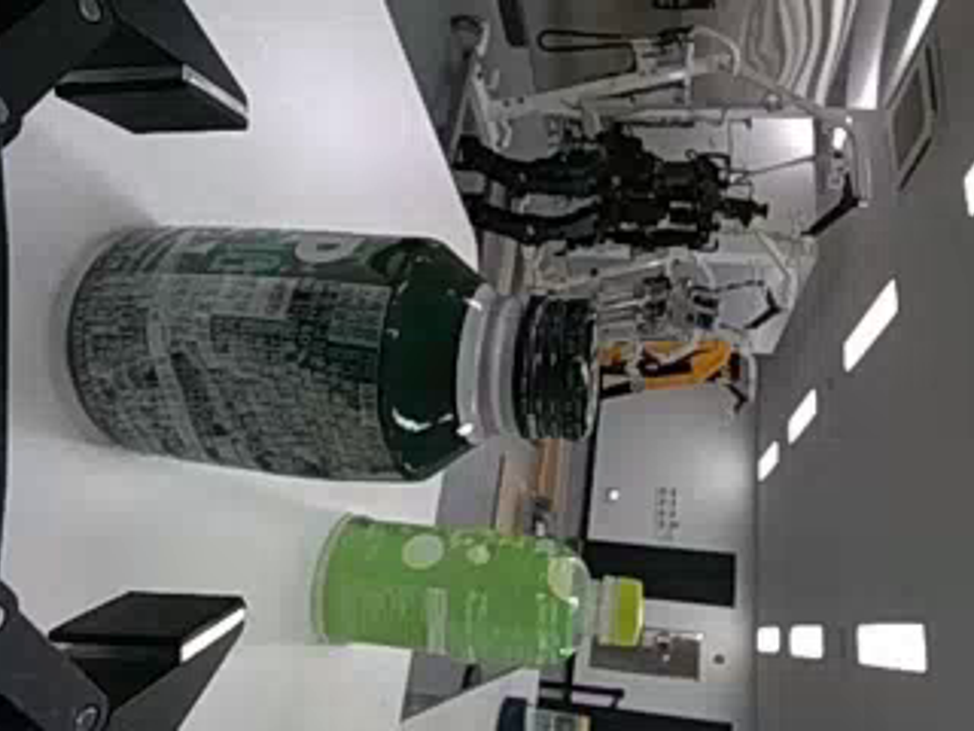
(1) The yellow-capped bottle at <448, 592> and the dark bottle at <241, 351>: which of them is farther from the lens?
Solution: yellow-capped bottle
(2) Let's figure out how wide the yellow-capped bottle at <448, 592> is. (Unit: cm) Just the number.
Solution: 5.6
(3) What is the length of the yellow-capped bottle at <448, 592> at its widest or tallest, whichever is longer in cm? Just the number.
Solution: 14.8
